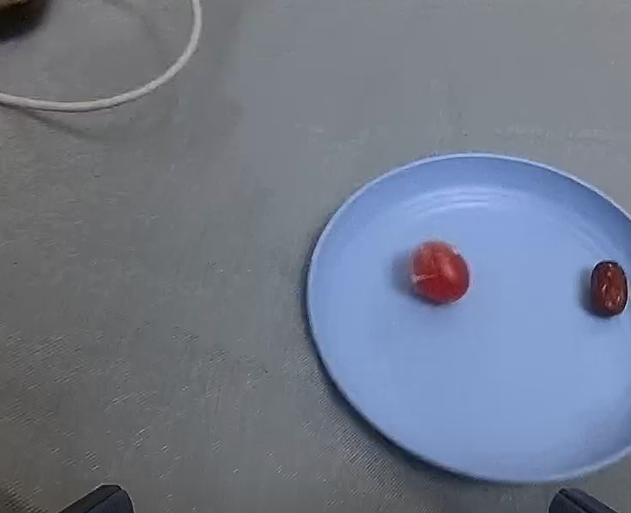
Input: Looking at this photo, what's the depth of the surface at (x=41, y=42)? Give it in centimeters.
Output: ~25.6 cm
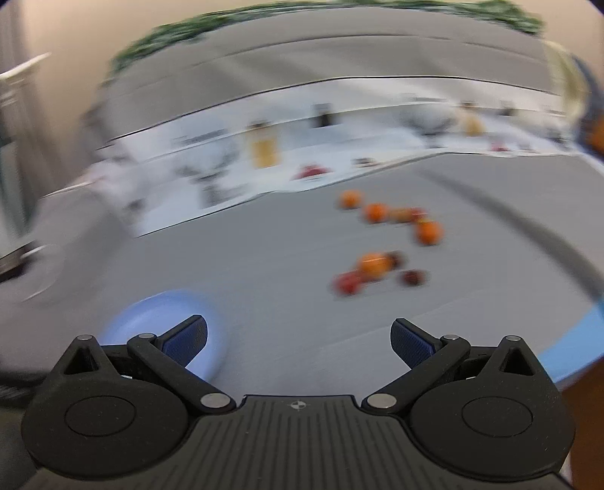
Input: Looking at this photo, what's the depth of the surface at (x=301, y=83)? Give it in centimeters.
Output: ~60.6 cm
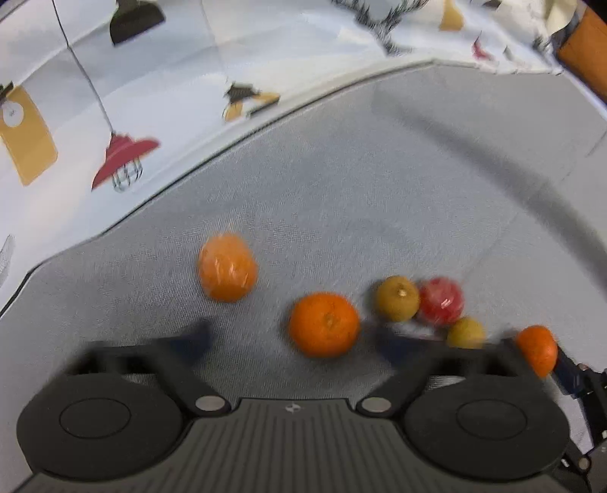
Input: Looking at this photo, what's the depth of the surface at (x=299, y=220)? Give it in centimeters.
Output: ~18.1 cm
